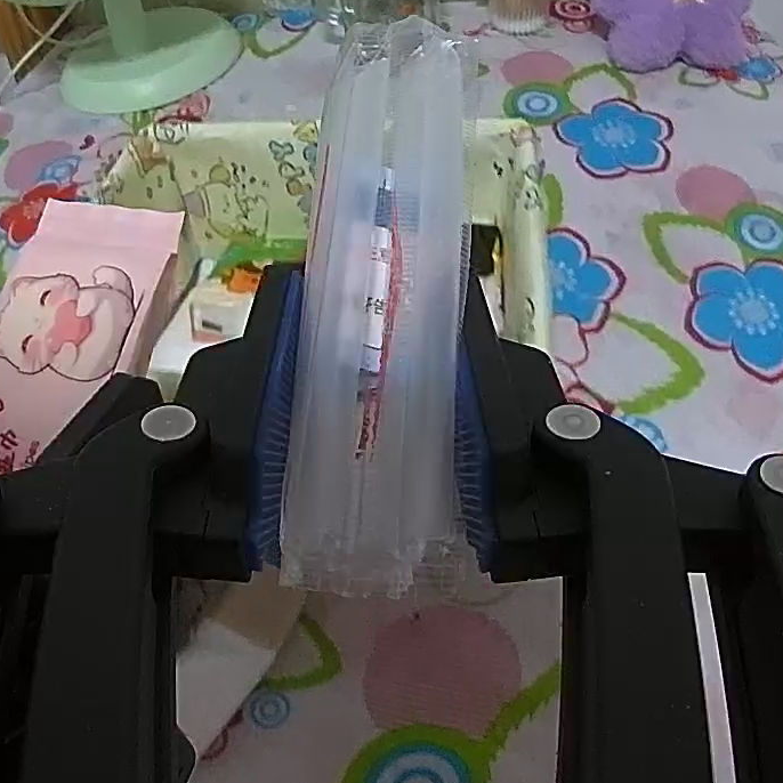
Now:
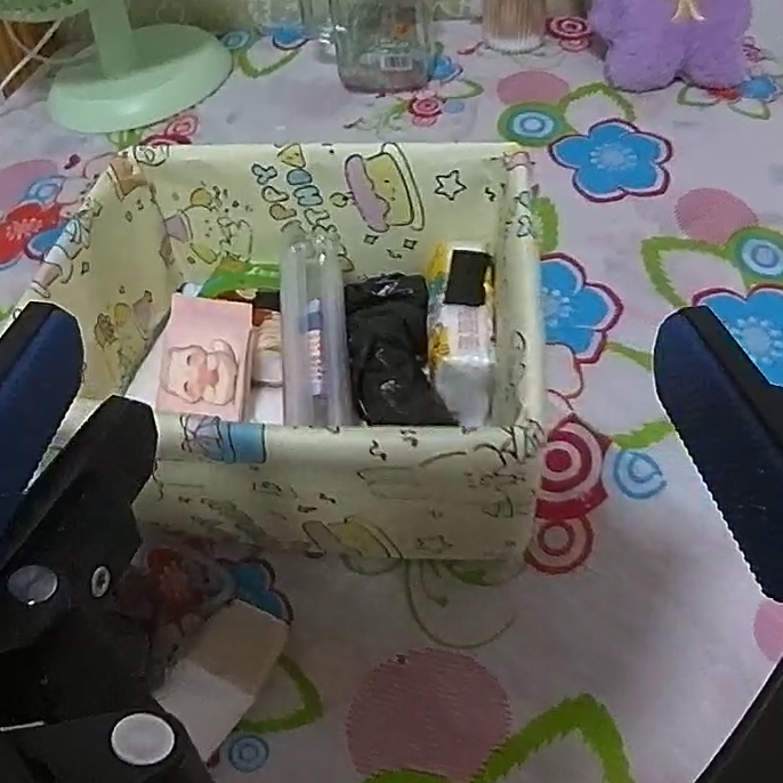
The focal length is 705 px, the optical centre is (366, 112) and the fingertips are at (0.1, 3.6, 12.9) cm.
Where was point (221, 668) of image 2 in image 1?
[244, 628]
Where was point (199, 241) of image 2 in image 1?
[216, 216]
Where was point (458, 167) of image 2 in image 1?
[466, 142]
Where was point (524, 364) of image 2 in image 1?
[533, 329]
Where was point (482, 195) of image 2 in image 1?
[490, 170]
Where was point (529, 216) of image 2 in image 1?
[535, 189]
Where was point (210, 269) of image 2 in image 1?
[226, 243]
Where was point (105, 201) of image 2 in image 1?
[128, 178]
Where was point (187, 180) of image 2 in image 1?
[206, 157]
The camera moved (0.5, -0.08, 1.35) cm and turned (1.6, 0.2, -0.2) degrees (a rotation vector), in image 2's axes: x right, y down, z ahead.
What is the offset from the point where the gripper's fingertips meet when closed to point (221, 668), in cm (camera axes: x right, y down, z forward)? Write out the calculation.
In image 1: (244, 628)
Lens distortion: too large to triangulate
Depth ≈ 18.9 cm
Right of the camera ≈ -5.2 cm
Down from the camera ≈ 19.8 cm
Offset = (right, down, depth) − fingertips = (-5.2, 19.8, 18.9) − (0.1, 3.6, 12.9) = (-5.3, 16.2, 6.0) cm
Between the fingers? no
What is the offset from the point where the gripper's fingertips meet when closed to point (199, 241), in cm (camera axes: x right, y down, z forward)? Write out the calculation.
In image 1: (216, 216)
Lens distortion: too large to triangulate
Depth ≈ 34.9 cm
Right of the camera ≈ -8.6 cm
Down from the camera ≈ 6.6 cm
Offset = (right, down, depth) − fingertips = (-8.6, 6.6, 34.9) − (0.1, 3.6, 12.9) = (-8.7, 3.0, 22.0) cm
Between the fingers? no
